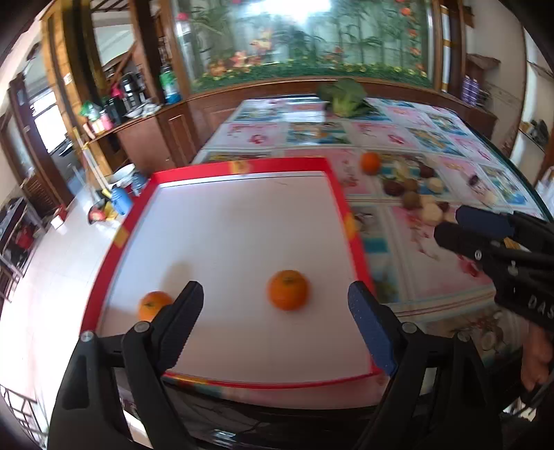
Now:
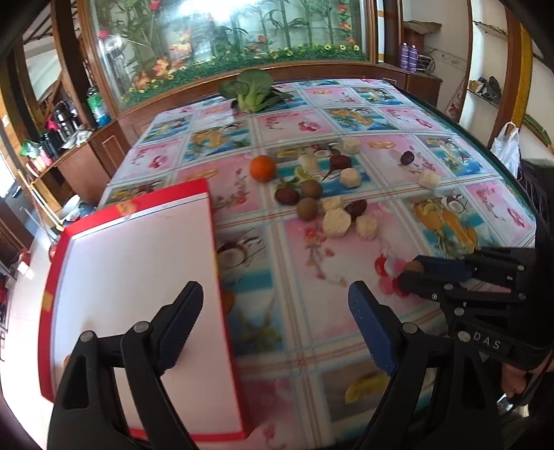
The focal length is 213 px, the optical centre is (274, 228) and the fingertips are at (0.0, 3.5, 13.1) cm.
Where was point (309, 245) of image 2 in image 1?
[411, 227]
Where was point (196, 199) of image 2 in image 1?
[312, 175]
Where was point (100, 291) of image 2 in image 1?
[201, 237]
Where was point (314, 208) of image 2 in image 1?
[417, 200]
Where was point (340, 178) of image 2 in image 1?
[428, 184]
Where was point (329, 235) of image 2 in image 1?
[424, 223]
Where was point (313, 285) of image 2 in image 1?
[417, 256]
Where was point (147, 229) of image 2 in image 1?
[260, 190]
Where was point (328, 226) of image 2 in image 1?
[427, 215]
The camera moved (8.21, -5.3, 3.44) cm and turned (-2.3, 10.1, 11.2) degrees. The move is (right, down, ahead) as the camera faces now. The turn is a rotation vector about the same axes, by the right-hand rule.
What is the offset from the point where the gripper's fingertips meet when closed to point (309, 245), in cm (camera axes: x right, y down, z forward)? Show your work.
Same point in image 1: (411, 227)
Lens distortion: too large to triangulate
Depth by eye: about 19.8 cm
Right of the camera = (x - centre x) * depth / focal length = (309 - 274) * 19.8 / 213 = 3.3 cm
Down from the camera = (y - centre y) * depth / focal length = (245 - 228) * 19.8 / 213 = 1.6 cm
From the fingertips = (right, down, depth) - fingertips = (3.3, 1.6, 19.8) - (0.0, 3.5, 13.1) = (3.3, -1.9, 6.7) cm
Between the fingers? no
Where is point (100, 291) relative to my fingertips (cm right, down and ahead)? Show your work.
Same point in image 1: (201, 237)
Lens distortion: too large to triangulate
Depth by eye: about 17.2 cm
Right of the camera: about -19.5 cm
Down from the camera: about 7.1 cm
From the fingertips = (right, down, depth) - fingertips = (-19.5, 7.1, 17.2) - (0.0, 3.5, 13.1) = (-19.5, 3.6, 4.1) cm
Between the fingers? no
